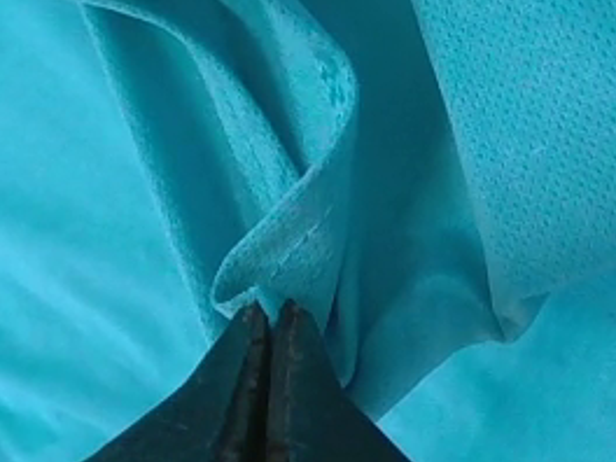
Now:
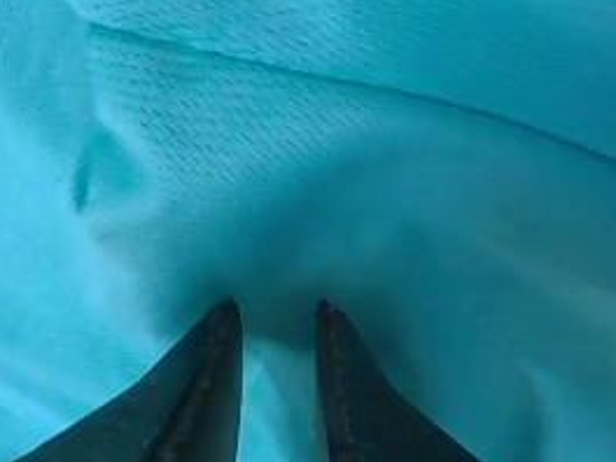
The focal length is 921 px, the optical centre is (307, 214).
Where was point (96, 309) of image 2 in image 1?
[129, 189]
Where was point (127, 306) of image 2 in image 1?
[143, 169]
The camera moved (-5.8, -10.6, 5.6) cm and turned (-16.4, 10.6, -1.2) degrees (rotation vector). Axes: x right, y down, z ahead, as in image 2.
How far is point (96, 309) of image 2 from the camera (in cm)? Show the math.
Same point in image 1: (129, 189)
Lens distortion: small
With the camera's turn undone = (129, 189) rotated by (16.4, -10.6, 1.2) degrees = (-69, -101)
Parallax in y = -101 - 309 = -410 px
Pixels from centre = -101 - 214 = -315 px
Depth = (focal length * move down - pixels from centre * move ahead) / parallax = (921 * (-10.6) - (-315) * 5.6) / (-410) = (-9762.6 - (-1764)) / (-410) = -7998.6 / (-410) = 19.5 cm
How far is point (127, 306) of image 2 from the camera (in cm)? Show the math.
Same point in image 1: (143, 169)
Lens distortion: small
With the camera's turn undone = (143, 169) rotated by (16.4, -10.6, 1.2) degrees = (-54, -124)
Parallax in y = -124 - 306 = -430 px
Pixels from centre = -124 - 214 = -338 px
Depth = (focal length * move down - pixels from centre * move ahead) / parallax = (921 * (-10.6) - (-338) * 5.6) / (-430) = (-9762.6 - (-1892.8)) / (-430) = -7869.8 / (-430) = 18.3 cm
